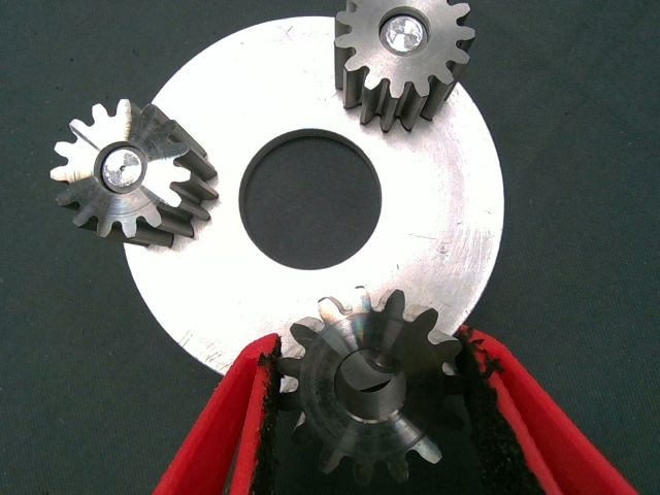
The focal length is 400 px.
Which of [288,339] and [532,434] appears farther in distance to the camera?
[288,339]

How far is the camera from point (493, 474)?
7.3 centimetres

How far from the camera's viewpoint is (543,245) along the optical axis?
148mm

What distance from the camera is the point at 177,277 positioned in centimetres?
14.2

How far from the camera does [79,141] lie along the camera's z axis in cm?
12.0

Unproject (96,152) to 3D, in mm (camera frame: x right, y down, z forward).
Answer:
(-73, -27, 119)

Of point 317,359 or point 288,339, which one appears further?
point 288,339

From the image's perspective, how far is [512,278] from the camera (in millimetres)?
147

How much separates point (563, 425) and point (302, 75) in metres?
0.13

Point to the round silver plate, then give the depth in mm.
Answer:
(454, 206), 144 mm

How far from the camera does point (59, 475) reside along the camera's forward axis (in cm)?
14.4

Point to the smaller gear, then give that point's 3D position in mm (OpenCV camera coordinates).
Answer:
[371, 403], at (8, 36, 88)

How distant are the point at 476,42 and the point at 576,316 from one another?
112mm

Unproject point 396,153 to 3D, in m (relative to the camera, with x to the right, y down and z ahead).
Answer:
(0.022, -0.033, 0.146)

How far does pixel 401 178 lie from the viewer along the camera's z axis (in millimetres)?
146

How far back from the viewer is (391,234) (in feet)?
0.47

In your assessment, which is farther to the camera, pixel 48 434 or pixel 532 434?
pixel 48 434

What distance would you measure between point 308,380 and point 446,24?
11.0cm

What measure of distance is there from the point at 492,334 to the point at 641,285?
2.36 inches
